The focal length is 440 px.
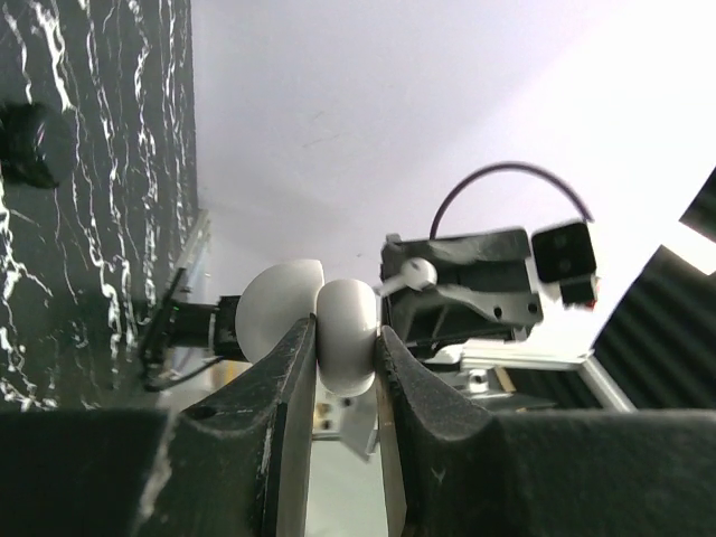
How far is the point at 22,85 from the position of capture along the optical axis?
24.9cm

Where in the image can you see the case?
[341, 330]

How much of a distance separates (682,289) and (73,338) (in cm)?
258.5

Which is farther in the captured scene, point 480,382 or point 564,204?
point 480,382

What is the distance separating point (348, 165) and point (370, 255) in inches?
7.73

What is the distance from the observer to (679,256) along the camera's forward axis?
216.3 cm

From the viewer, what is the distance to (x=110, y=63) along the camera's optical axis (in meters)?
0.361

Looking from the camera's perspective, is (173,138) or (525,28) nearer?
(173,138)

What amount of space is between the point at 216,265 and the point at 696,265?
2.221 metres

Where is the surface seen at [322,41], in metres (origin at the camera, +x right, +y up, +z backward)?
(-0.042, 0.355, -0.674)

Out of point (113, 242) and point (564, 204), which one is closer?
point (113, 242)

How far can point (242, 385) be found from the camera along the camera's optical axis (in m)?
0.089

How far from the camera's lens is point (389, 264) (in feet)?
0.918

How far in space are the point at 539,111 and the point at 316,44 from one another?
0.395 m

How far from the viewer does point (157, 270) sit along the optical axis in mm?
543

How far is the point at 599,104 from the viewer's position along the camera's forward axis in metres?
0.751

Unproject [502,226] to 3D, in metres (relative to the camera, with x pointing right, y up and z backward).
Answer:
(0.305, 0.090, -0.873)

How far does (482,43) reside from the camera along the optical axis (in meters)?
0.688
